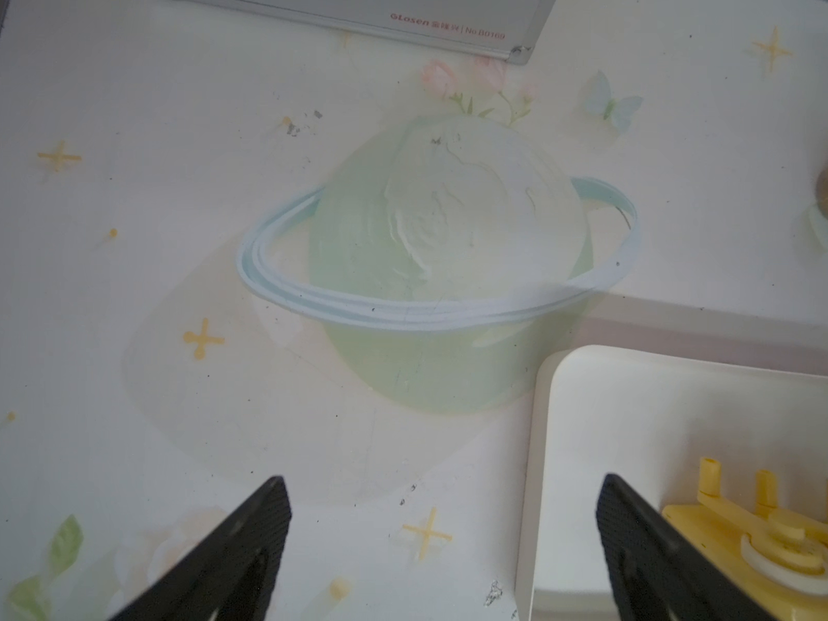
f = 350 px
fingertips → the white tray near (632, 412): 7.9 inches
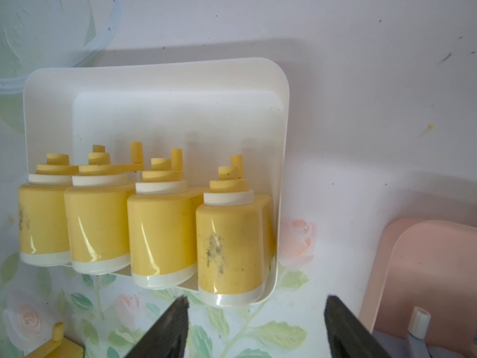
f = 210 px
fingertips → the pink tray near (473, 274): 7.7 inches
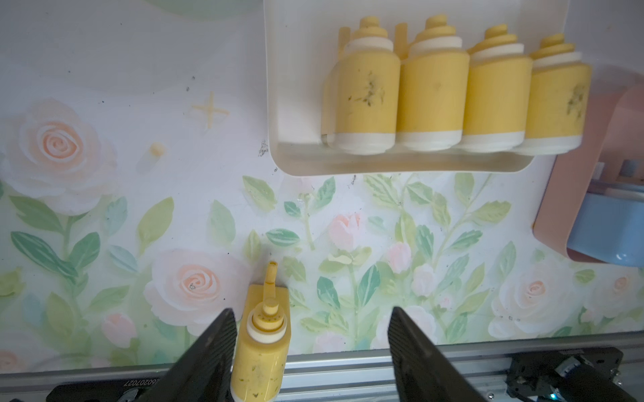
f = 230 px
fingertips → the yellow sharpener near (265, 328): 4.5 inches
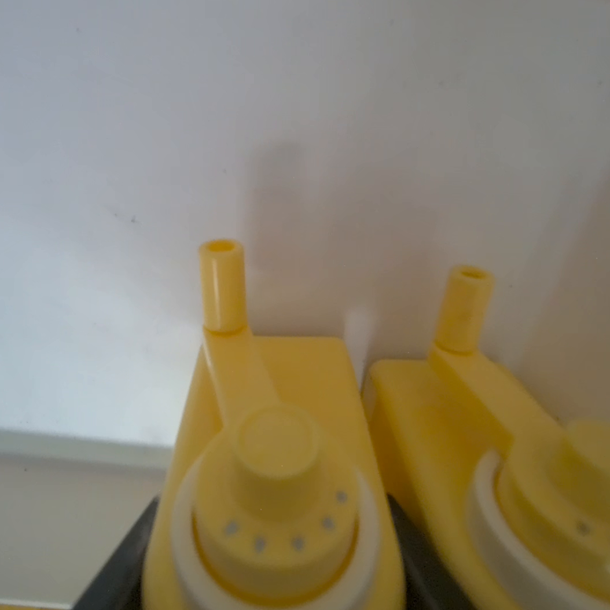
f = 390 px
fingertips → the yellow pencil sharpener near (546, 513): 2.2 inches
